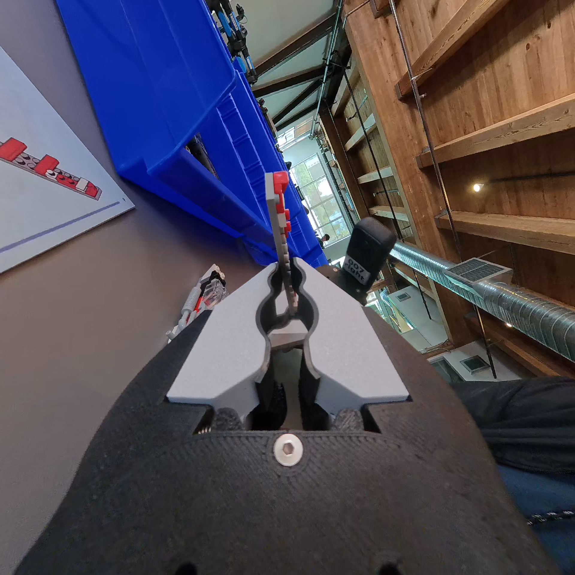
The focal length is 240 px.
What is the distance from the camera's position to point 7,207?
0.096 metres

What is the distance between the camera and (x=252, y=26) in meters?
3.580

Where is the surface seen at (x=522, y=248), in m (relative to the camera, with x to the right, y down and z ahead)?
(3.334, -0.550, 3.424)

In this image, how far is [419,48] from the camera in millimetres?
3542

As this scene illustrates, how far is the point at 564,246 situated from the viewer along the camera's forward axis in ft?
8.193

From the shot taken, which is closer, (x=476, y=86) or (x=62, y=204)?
(x=62, y=204)

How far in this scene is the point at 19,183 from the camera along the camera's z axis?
104 mm

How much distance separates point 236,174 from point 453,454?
0.376 meters

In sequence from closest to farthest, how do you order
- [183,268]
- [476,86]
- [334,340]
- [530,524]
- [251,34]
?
1. [334,340]
2. [183,268]
3. [530,524]
4. [476,86]
5. [251,34]

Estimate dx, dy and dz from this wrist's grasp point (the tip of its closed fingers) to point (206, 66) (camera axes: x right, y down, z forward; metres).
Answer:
(-0.048, -0.113, -0.011)

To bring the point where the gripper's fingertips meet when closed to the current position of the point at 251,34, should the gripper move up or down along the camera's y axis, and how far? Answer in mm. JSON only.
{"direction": "up", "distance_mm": 3878}

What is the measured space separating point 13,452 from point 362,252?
0.270m

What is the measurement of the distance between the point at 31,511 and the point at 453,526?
108 millimetres

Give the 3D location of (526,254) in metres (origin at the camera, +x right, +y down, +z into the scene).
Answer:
(3.365, -0.470, 3.399)

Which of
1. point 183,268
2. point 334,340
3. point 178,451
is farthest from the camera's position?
point 183,268

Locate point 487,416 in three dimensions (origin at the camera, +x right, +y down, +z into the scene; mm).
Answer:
(288, 185, 347)

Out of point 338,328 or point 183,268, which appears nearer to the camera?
point 338,328

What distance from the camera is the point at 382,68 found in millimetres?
4040

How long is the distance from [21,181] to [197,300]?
0.099 metres

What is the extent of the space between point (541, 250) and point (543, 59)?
2.102 m

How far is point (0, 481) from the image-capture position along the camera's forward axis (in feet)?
0.219

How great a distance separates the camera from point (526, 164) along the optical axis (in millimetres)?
2834

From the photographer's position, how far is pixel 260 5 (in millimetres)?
3332

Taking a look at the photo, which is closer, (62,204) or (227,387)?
(227,387)

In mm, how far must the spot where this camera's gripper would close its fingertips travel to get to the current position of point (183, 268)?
93

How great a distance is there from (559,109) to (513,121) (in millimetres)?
473

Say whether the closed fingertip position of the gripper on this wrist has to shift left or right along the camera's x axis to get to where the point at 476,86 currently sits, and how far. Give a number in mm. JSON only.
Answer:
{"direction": "right", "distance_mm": 2341}
